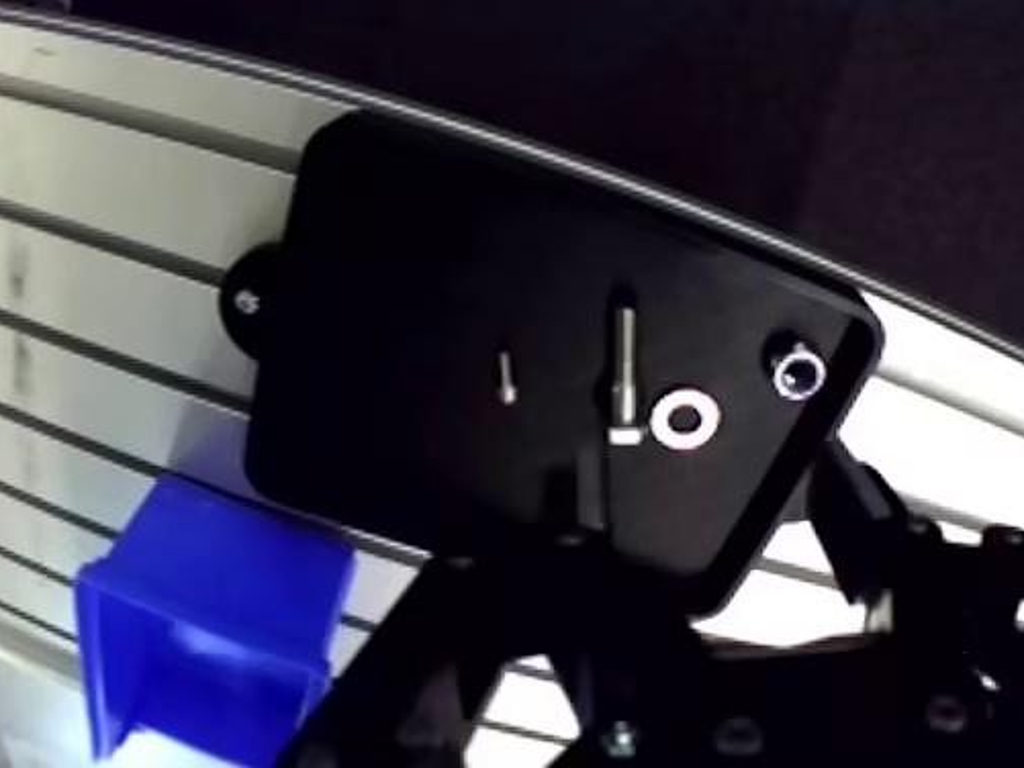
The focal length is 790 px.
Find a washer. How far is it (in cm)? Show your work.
Location: (685, 399)
Edge pixels: (650, 419), (720, 419)
Apparent size = 720 − 650 = 70 px
Physical size ≈ 2.5 cm
Distance = focal length × physical size ÷ apparent size = 790 × 2.5 ÷ 70 = 28.2 cm
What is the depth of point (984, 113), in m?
1.086
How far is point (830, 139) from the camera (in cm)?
112.9
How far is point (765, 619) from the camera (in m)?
0.339
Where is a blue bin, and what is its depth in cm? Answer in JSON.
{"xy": [209, 601], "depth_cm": 25.6}
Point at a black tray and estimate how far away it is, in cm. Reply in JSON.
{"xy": [462, 254], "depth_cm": 25.3}
